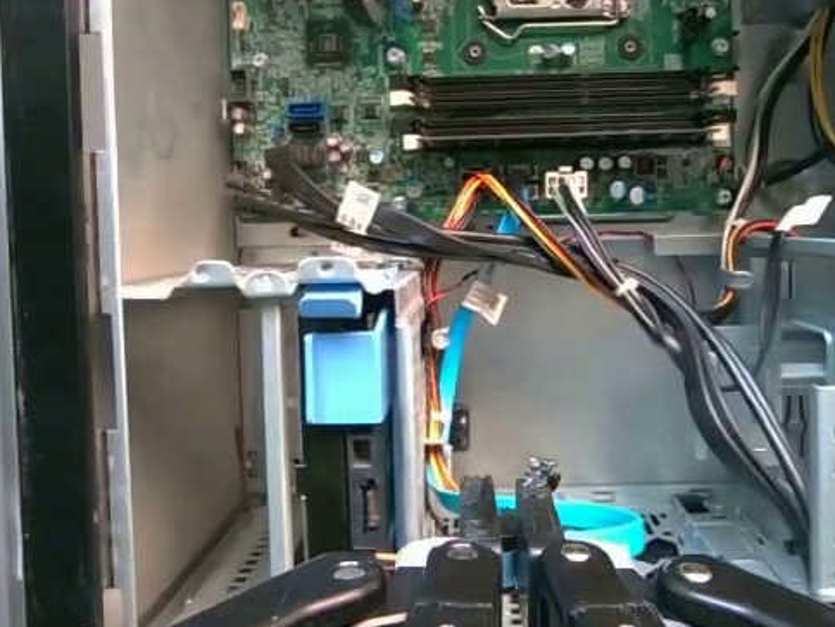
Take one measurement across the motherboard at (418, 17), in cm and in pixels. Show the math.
Actual size ≈ 24.2 cm
Edges: (232, 17), (732, 17)
Size in the image = 732 - 232 = 500 px
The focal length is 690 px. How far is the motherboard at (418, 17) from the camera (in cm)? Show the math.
Depth = focal length · actual size / size in the image = 690 · 24.2 / 500 = 33.4 cm
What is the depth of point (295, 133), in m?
0.327
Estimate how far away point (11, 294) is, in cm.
17.8
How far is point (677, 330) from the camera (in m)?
0.270
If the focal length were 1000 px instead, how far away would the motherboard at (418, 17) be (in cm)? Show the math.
Depth = focal length · actual size / size in the image = 1000 · 24.2 / 500 = 48.4 cm
